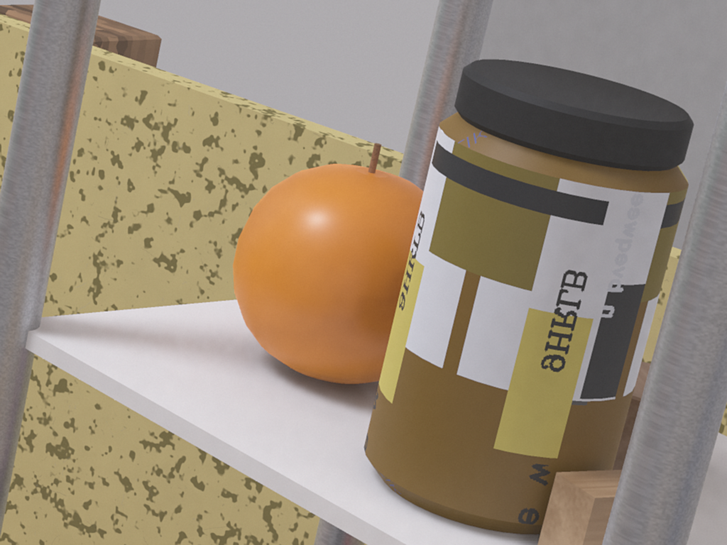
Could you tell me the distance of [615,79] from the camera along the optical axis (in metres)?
5.03

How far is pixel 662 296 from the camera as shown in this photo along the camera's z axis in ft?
3.40

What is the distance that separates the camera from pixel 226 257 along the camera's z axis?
1.17 meters

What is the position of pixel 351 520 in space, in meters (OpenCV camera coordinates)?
(-0.004, 0.073, 0.625)

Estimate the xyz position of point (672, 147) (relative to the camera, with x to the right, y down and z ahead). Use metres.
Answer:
(0.090, -0.036, 0.615)

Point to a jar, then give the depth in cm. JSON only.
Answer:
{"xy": [527, 291], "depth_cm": 61.1}

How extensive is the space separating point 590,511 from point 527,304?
62 millimetres

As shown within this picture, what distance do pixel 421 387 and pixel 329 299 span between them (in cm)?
7.8

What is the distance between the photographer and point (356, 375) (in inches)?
28.30

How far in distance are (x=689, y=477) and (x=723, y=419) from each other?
0.49 meters

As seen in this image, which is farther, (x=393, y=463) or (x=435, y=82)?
(x=435, y=82)

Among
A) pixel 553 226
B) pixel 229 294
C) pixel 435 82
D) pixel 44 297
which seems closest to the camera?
pixel 553 226

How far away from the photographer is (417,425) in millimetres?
633

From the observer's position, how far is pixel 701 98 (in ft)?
15.42

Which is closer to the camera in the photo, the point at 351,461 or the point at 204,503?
the point at 351,461

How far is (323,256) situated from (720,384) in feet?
0.65

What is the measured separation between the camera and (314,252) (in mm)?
700

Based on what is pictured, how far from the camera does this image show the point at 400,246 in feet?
2.31
